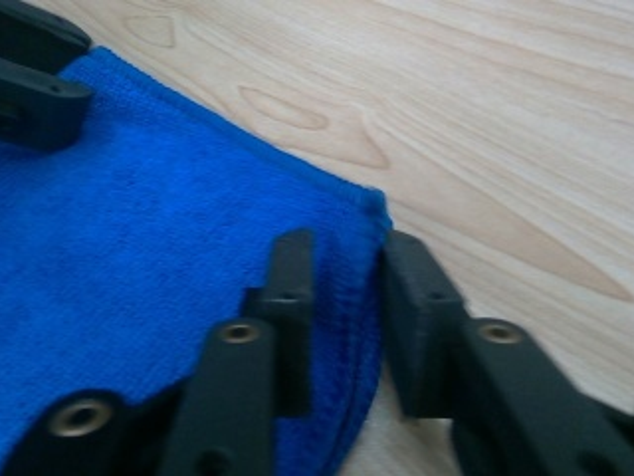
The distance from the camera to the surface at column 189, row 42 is 17 cm.
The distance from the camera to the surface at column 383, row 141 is 14 cm.
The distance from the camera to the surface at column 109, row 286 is 10 cm.
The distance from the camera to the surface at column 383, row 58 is 15 cm.
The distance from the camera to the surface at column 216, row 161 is 12 cm.
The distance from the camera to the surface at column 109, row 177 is 12 cm.
